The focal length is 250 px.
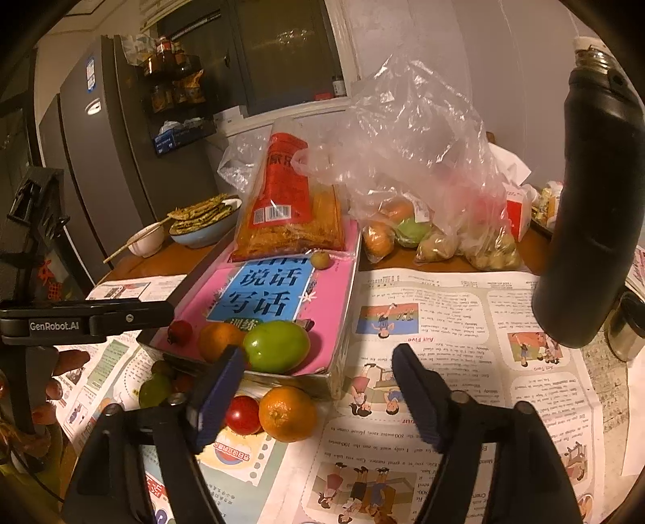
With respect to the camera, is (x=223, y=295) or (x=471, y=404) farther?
(x=223, y=295)

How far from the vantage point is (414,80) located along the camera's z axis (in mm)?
211

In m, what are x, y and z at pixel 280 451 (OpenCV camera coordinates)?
(-0.029, 0.125, 0.151)

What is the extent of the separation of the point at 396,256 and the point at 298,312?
0.16 m

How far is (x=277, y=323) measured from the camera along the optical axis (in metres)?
0.19

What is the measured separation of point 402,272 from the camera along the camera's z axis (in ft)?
0.94

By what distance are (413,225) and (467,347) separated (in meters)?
0.17

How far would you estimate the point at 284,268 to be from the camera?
330 millimetres

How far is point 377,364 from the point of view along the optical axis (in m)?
0.20

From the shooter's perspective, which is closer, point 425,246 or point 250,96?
point 425,246

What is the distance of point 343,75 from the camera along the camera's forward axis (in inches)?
35.91

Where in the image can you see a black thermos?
[592, 201]

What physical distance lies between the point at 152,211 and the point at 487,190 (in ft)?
3.72

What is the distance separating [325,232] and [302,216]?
3.9 cm

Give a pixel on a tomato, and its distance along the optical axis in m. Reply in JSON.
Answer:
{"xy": [241, 414], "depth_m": 0.156}

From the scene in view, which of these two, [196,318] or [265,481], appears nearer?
[265,481]

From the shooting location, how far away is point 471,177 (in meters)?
0.20

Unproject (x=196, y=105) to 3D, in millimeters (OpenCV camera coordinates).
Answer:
(-630, -897, 903)

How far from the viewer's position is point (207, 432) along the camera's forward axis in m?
0.06
